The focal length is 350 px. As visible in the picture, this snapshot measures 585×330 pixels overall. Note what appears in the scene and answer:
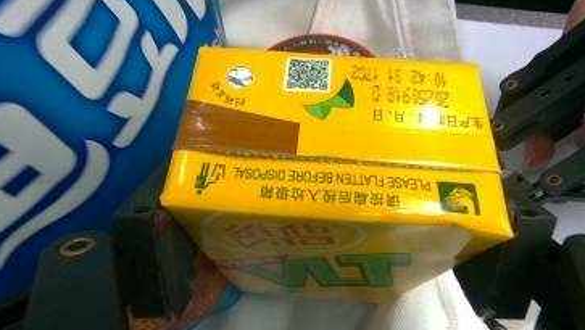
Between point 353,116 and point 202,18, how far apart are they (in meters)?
0.070

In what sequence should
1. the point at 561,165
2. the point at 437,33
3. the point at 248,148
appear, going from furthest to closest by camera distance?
the point at 437,33
the point at 561,165
the point at 248,148

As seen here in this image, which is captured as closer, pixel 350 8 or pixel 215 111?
pixel 215 111

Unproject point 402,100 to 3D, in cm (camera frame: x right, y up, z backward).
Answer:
(2.0, 1.2, -6.5)

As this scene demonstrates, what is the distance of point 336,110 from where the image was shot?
0.063 m

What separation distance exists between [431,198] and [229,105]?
3.9 cm

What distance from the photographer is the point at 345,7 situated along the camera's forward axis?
19.2cm

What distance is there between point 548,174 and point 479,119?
10.9 cm

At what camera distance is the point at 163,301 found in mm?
69

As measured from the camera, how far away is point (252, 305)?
18.2 cm

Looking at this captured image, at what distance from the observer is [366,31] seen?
0.192m

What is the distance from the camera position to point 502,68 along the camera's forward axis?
25.0 centimetres

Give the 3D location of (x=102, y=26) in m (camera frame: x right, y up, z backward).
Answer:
(-0.043, 0.031, -0.076)

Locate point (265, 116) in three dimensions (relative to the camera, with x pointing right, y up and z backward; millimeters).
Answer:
(-5, 9, -63)

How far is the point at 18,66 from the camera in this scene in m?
0.059

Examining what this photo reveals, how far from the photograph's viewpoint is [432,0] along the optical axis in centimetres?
16.7

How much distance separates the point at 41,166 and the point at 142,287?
31mm

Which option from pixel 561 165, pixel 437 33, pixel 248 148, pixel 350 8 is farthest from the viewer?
pixel 350 8

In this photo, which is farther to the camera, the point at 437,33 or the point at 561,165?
the point at 437,33

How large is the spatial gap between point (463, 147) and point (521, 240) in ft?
0.073

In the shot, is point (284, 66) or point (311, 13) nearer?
point (284, 66)

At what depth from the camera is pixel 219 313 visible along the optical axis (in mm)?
180

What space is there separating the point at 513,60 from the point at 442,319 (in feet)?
0.696
